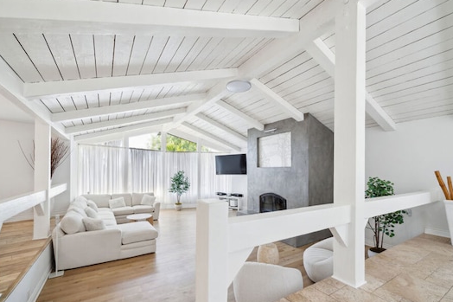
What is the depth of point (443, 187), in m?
2.37
